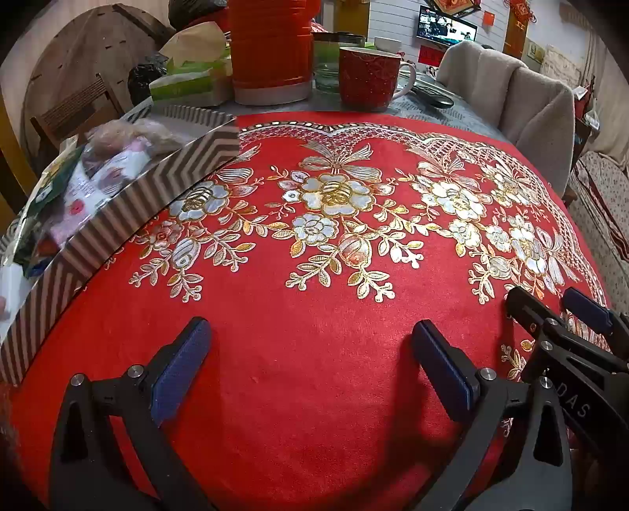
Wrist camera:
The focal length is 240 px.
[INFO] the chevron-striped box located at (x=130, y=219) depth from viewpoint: 140 mm
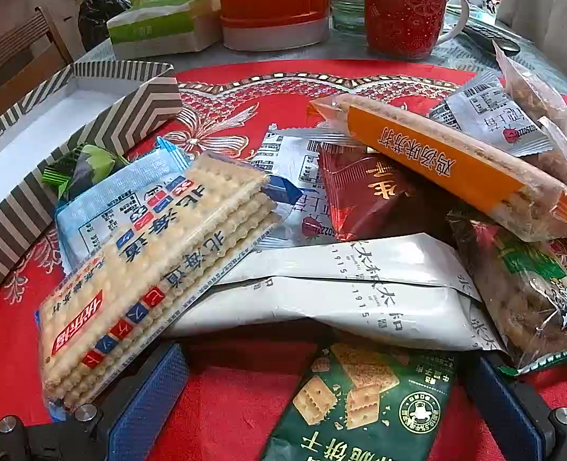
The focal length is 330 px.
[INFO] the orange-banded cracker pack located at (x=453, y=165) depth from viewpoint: 97 mm
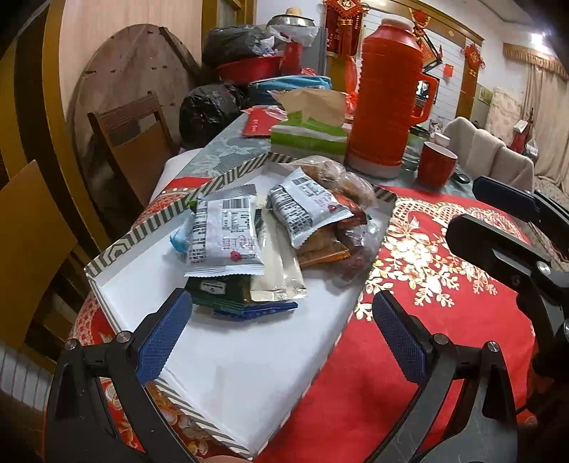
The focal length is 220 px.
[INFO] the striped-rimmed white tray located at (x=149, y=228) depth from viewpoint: 218 mm
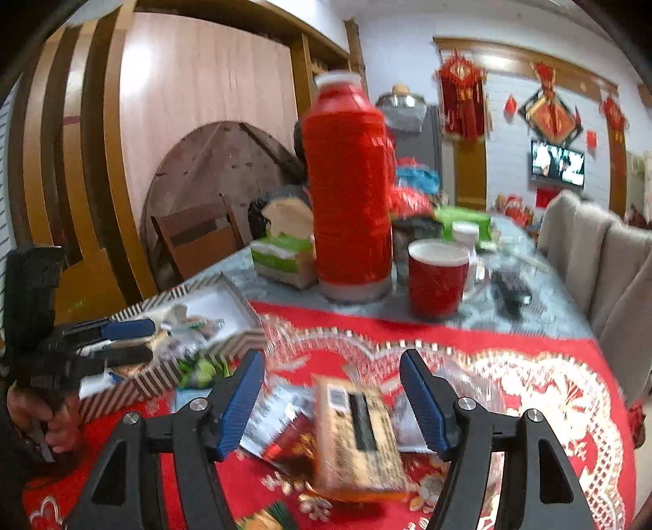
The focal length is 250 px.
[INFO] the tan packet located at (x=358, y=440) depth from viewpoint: 141 mm
